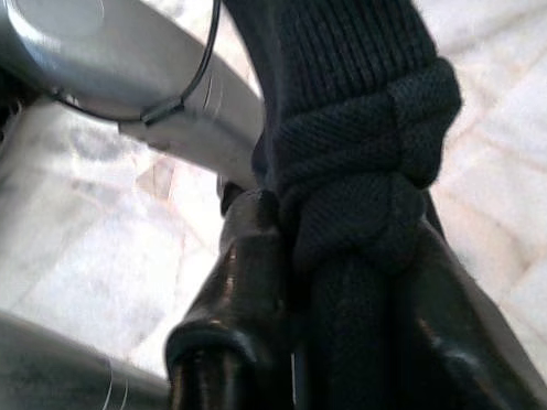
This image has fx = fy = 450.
Q1. What is the distance between the camera and the surface at 40,93? Reply in plain English.
A1. Estimated at 289 millimeters.

Q2. What is the distance between the camera and the surface at 45,289? Reply in plain English.
A2. Estimated at 909 millimeters.

Q3. What is the distance between the camera and the surface at 381,209? Reply in plain English.
A3. Estimated at 64 millimeters.

Q4. What is the distance between the camera and the surface at 195,240? Reply in plain English.
A4. Estimated at 913 millimeters.

Q5. What is the distance between the camera and the surface at 143,123? Reply in plain English.
A5. Estimated at 314 millimeters.

